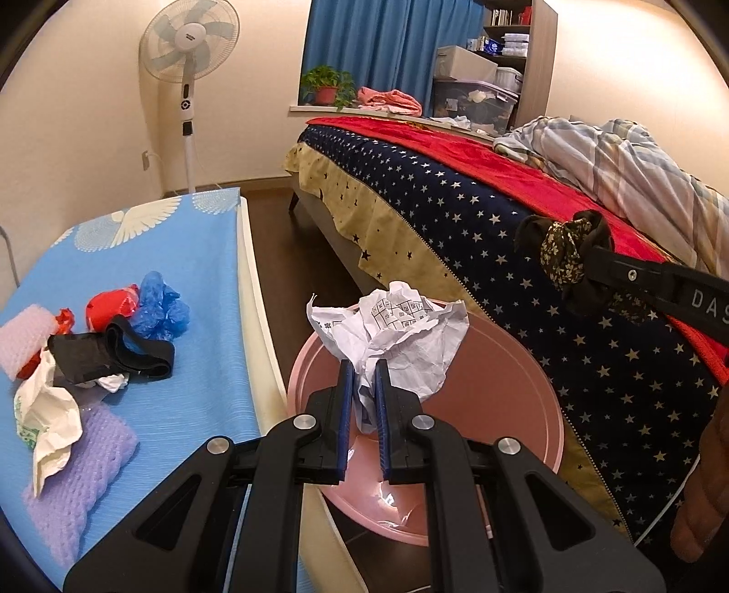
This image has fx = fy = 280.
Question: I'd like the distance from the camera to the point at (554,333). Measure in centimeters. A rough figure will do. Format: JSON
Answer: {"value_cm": 23}

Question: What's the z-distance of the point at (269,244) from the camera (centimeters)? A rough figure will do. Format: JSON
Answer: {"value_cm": 106}

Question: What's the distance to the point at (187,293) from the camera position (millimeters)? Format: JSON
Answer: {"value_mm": 258}

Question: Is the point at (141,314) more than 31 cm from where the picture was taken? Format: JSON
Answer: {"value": false}

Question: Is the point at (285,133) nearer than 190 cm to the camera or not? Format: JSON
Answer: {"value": true}

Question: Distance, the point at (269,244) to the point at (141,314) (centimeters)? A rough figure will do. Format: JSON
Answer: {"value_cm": 91}

